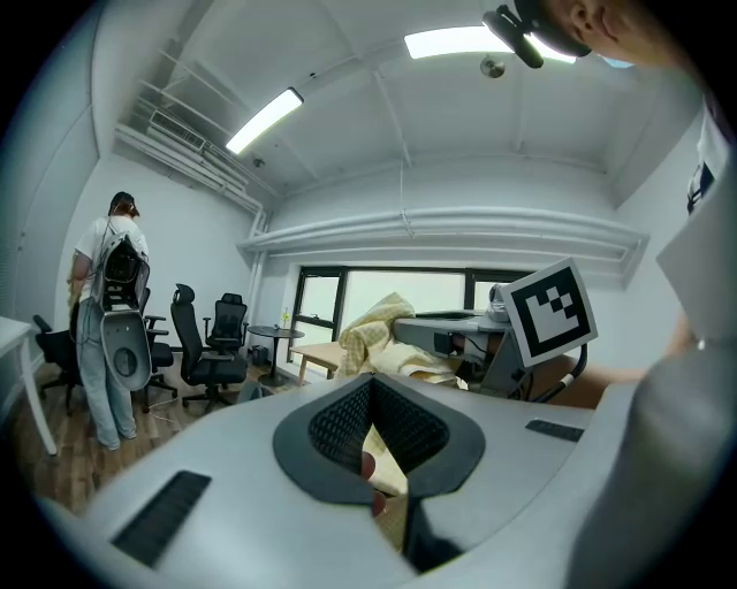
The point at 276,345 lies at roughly 8 feet from the camera.
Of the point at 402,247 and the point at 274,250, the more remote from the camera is the point at 274,250.
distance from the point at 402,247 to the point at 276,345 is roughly 7 feet
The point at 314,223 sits 7 feet from the camera.
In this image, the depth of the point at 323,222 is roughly 6 feet.
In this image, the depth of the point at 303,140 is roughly 7 feet.
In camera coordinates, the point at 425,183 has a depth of 7 feet.
